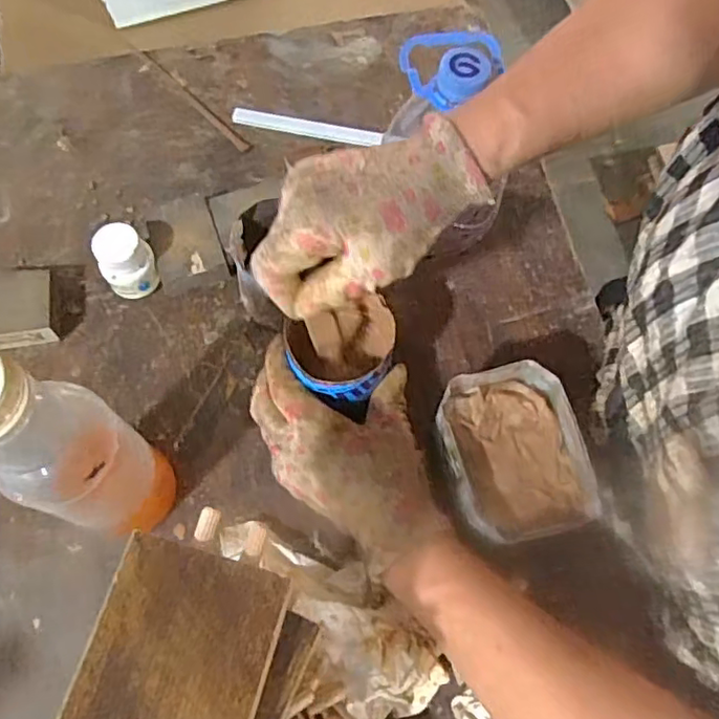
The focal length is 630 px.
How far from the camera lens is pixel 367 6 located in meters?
1.65

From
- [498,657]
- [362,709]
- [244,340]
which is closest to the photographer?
[498,657]

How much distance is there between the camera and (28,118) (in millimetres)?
530

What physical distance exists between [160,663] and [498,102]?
295mm

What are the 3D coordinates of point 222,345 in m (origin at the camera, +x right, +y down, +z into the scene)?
(-0.103, -0.009, 0.463)

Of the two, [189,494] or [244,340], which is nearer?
[189,494]

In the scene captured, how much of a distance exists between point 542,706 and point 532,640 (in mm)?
29

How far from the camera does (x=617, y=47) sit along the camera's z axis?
32.7cm

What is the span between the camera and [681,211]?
264 mm

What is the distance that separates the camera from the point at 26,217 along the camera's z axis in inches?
19.51

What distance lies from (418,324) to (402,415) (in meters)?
0.10

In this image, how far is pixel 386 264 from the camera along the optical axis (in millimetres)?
321

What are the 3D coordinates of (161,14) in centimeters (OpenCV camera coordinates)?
(-45.7, -78.7, 144.9)

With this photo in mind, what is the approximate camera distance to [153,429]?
0.43 meters

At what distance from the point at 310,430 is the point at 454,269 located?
0.19 m

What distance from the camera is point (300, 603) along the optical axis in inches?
14.34

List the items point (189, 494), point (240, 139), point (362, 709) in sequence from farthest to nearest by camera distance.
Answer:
point (240, 139) → point (189, 494) → point (362, 709)

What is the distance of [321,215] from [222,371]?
7.41 inches

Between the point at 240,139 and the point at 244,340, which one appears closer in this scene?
the point at 244,340

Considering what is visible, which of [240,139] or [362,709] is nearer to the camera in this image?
[362,709]

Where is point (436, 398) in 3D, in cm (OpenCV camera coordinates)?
(5.4, 2.9, 45.4)

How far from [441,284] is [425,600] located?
0.787 ft

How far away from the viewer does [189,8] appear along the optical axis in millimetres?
1466
